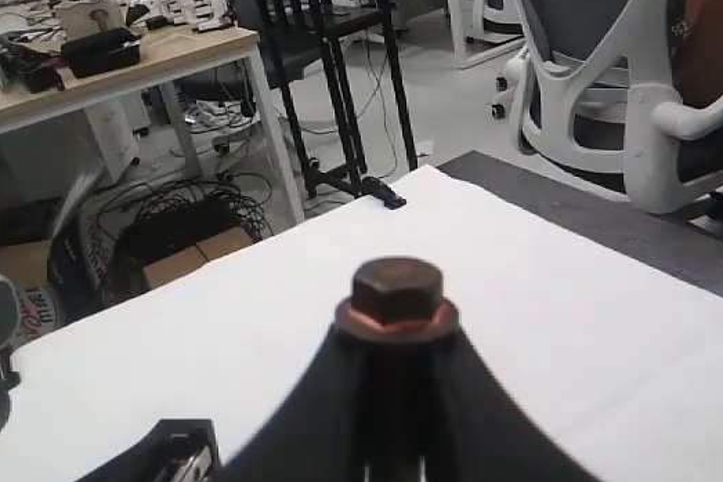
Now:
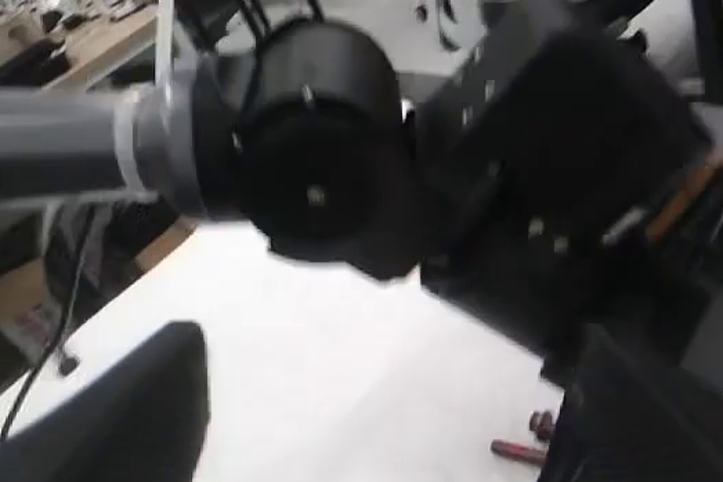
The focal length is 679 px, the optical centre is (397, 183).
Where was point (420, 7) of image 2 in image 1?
[497, 105]
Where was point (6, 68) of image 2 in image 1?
[74, 45]
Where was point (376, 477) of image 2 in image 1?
out of view
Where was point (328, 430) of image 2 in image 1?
out of view
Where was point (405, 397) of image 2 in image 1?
out of view
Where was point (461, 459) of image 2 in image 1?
out of view
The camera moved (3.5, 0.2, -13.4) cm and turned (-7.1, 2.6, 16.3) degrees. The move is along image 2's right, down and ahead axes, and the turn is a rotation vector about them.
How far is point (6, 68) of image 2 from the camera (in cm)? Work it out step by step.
Match in image 1: (74, 45)
Lens distortion: small
With the camera's turn undone = (74, 45) rotated by (7.1, -2.6, -16.3) degrees = (-13, 59)
Parallax in x = -13 − 6 = -19 px
Pixels from centre = -13 − 397 = -410 px
Depth = (focal length × move right − pixels from centre × move ahead) / parallax = (679 × 3.5 − (-410) × (-13.4)) / (-19) = (2376.5 − 5494) / (-19) = -3117.5 / (-19) = 164.1 cm
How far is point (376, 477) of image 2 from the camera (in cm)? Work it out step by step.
Match in image 1: out of view, so can't triangulate
Estimated depth ≈ 47.2 cm
